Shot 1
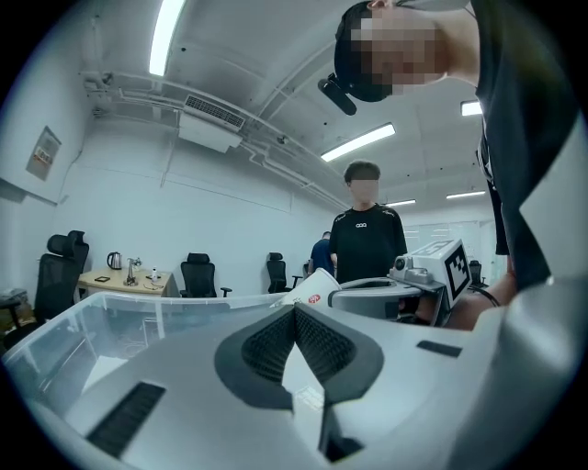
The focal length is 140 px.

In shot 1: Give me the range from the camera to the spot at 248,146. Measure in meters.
2.02 meters

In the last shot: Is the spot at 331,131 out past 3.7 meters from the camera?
no

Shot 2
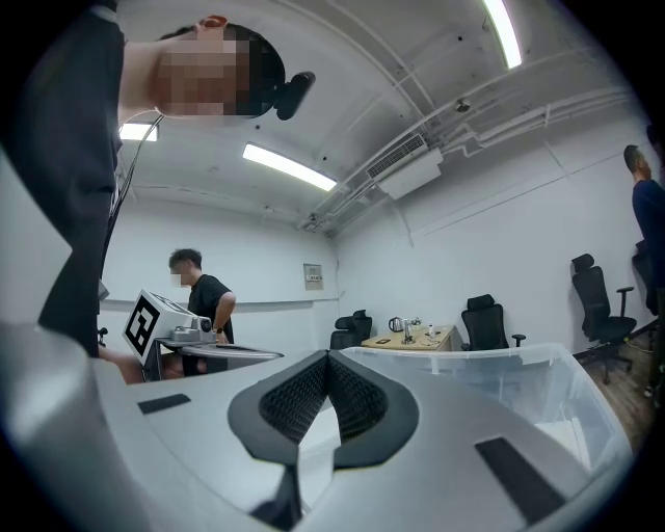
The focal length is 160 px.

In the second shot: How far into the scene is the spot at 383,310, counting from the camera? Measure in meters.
2.63 meters

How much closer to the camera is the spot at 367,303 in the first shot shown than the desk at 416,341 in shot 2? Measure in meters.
1.31 meters

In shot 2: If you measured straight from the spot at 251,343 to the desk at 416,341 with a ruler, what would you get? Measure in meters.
2.18 meters

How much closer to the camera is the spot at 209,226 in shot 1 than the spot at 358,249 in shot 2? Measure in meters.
1.05 meters

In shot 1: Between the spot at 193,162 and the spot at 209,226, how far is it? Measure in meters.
1.17 meters

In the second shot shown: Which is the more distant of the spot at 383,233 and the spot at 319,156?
the spot at 383,233

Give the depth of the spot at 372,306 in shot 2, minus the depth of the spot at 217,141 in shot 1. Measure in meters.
0.99 meters

